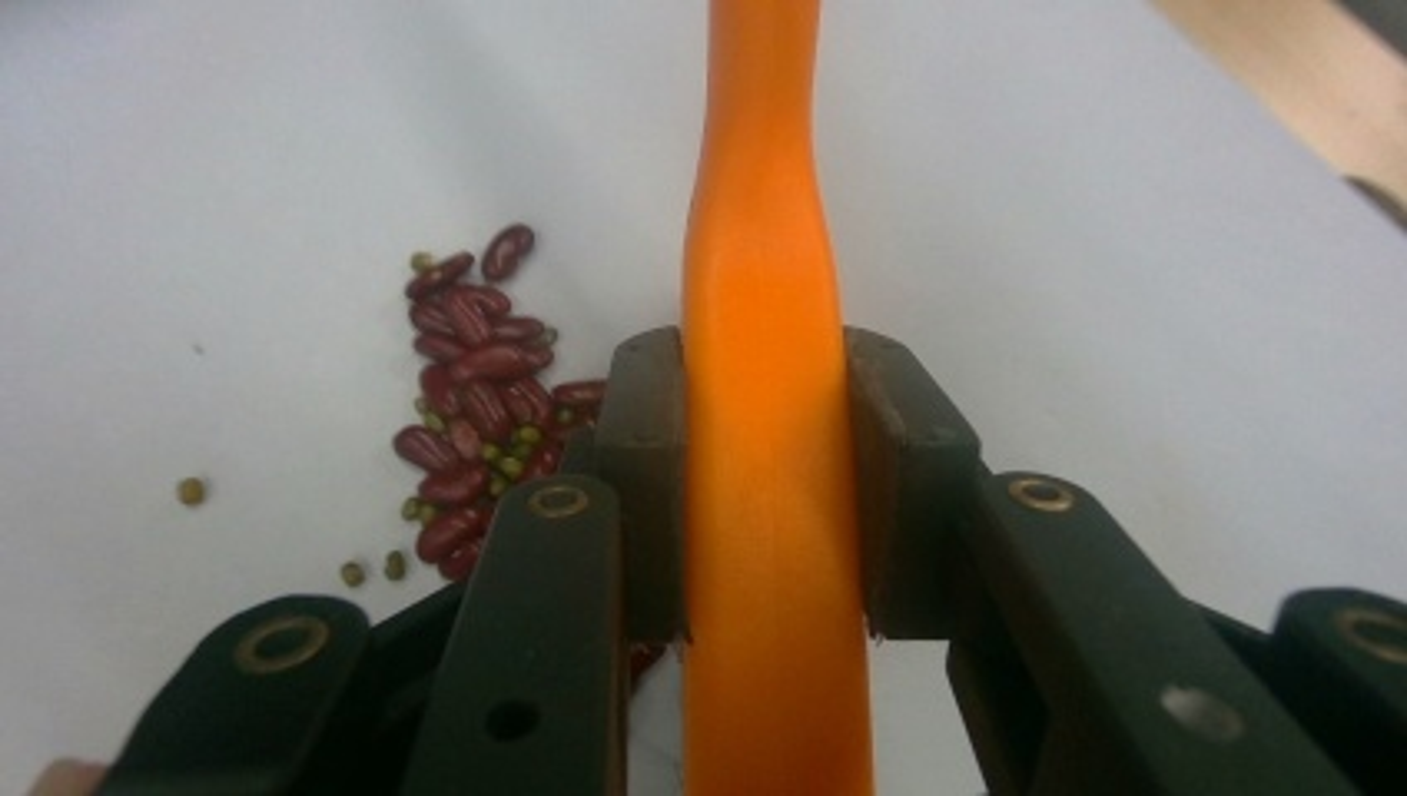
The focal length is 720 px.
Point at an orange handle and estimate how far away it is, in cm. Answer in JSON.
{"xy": [774, 655], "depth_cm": 8.4}
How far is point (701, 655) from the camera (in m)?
0.09
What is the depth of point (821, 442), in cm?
8.9
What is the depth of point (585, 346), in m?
0.17
